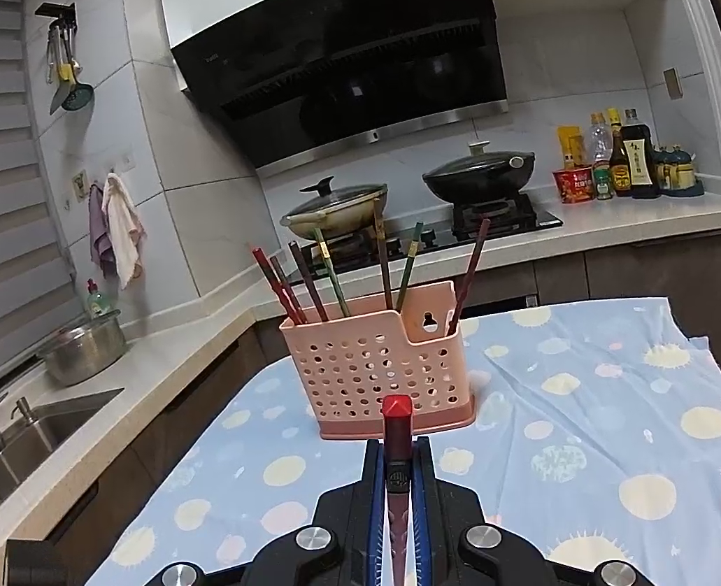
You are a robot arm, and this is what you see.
What is the depth value of the spot at (166, 450), in inches?
=> 26.7
checking depth order, the spot at (47, 430) or the spot at (229, 171) nearer the camera?
=> spot at (47, 430)
Depth to the spot at (640, 181), please. Use inches.
=> 40.5
i need the depth for the spot at (437, 228)
Use inches.
=> 51.8
Any idea how far the spot at (166, 450) is from the spot at (640, 181), in inches?
=> 52.7
In this picture, how far from the camera is the spot at (44, 503), in inches?
=> 15.9
So is the spot at (231, 304) further from the camera than 35 inches, would you say? Return a boolean.
=> true
